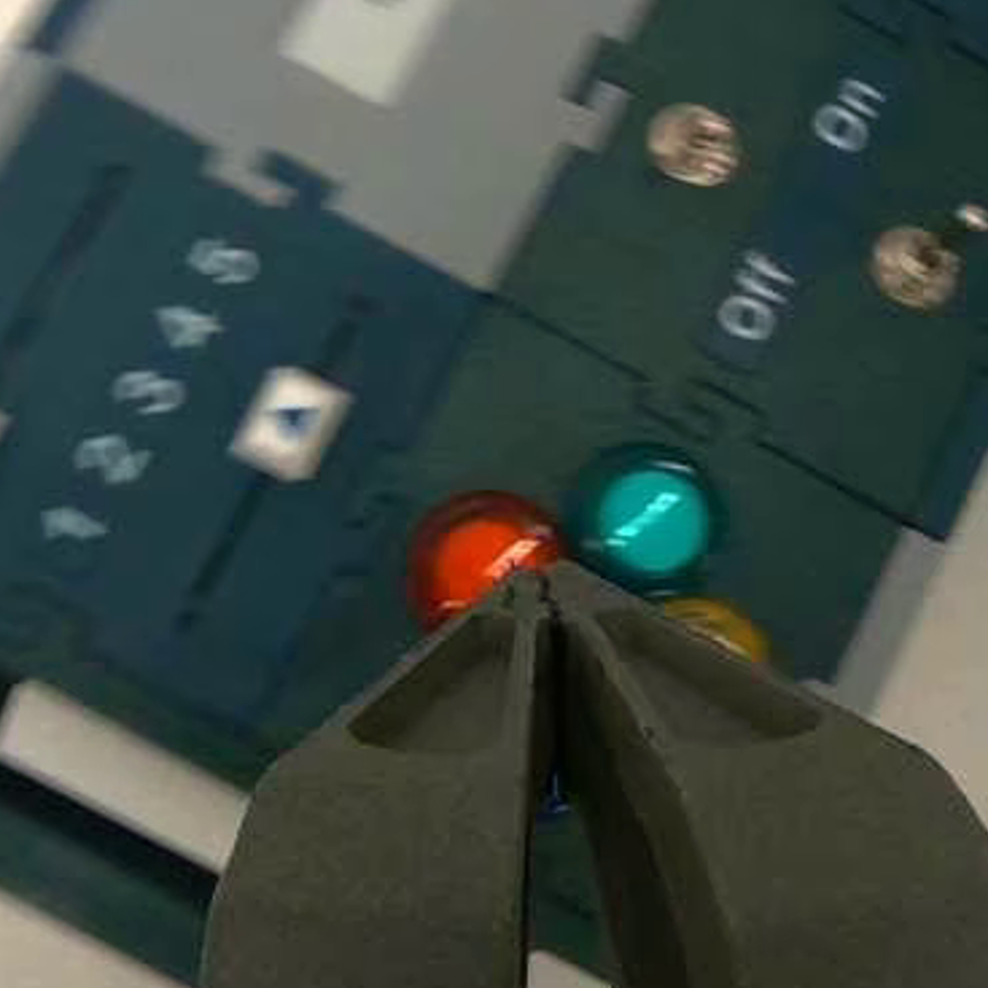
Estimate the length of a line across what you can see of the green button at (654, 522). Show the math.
Physical size ≈ 2.3 cm
Opposite edges: (596, 511), (710, 534)
Size in pixels = sqrt((710 - 596)^2 + (534 - 511)^2) = 116 px
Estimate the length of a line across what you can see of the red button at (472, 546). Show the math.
Physical size ≈ 2.9 cm
Opposite edges: (410, 582), (539, 509)
Size in pixels = sqrt((539 - 410)^2 + (582 - 509)^2) = 148 px
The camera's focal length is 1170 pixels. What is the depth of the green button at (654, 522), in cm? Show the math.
Distance from the camera = focal length * physical size / size in pixels = 1170 * 2.3 / 116 = 23.2 cm
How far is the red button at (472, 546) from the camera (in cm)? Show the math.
Distance from the camera = focal length * physical size / size in pixels = 1170 * 2.9 / 148 = 22.9 cm
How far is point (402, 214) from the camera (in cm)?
24.1
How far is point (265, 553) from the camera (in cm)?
23.1
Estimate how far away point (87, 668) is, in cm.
22.5
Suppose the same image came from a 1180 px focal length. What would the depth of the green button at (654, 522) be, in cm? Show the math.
Distance from the camera = focal length * physical size / size in pixels = 1180 * 2.3 / 116 = 23.4 cm
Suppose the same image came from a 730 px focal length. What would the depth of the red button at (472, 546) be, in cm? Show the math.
Distance from the camera = focal length * physical size / size in pixels = 730 * 2.9 / 148 = 14.3 cm
